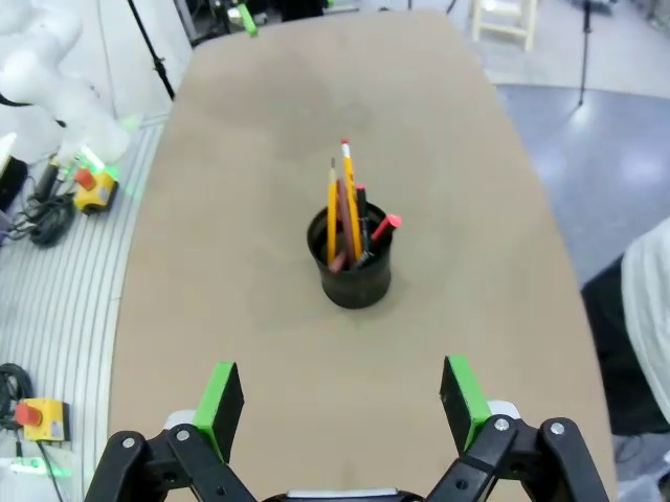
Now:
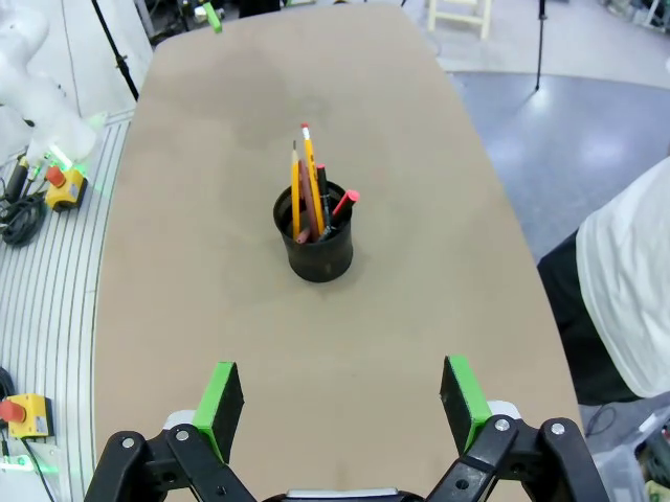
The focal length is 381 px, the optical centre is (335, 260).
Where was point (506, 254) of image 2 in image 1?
[552, 286]
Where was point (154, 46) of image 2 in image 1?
[193, 49]
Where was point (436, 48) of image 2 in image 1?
[480, 60]
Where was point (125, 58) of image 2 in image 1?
[162, 60]
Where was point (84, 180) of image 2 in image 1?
[115, 183]
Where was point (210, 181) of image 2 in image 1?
[243, 193]
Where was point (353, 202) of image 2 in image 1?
[394, 228]
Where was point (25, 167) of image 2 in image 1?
[56, 167]
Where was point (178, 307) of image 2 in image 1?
[203, 326]
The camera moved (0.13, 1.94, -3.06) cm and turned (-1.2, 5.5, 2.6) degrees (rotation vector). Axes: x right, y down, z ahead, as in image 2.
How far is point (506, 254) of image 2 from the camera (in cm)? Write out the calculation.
Match in image 1: (552, 286)
Lens distortion: too large to triangulate
Estimated depth ~ 46.7 cm
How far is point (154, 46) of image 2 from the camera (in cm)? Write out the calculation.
Match in image 1: (193, 49)
Lens distortion: too large to triangulate
Estimated depth ~ 231.6 cm
